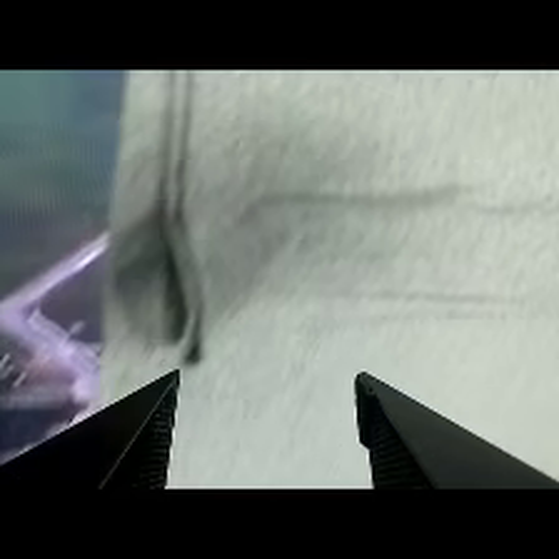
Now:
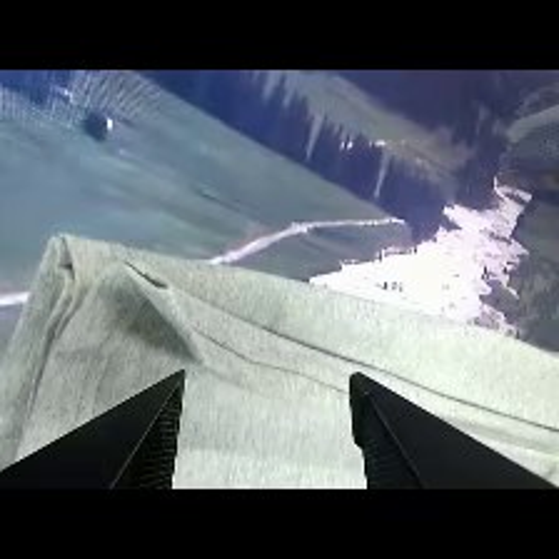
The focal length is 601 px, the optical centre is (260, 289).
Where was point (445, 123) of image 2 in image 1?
out of view
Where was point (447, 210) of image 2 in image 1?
out of view
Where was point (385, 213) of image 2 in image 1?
out of view
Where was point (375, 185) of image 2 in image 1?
out of view
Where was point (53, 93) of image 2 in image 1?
out of view
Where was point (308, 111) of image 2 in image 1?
out of view
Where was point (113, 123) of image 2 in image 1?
out of view
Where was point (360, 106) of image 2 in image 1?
out of view
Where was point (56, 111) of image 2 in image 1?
out of view
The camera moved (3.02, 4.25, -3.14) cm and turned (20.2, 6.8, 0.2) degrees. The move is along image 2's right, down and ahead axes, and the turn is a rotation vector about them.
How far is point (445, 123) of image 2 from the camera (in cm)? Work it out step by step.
Same point in image 1: out of view, so can't triangulate
Estimated depth ~ 34.0 cm
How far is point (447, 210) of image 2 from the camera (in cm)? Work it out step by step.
Same point in image 1: out of view, so can't triangulate
Estimated depth ~ 35.1 cm
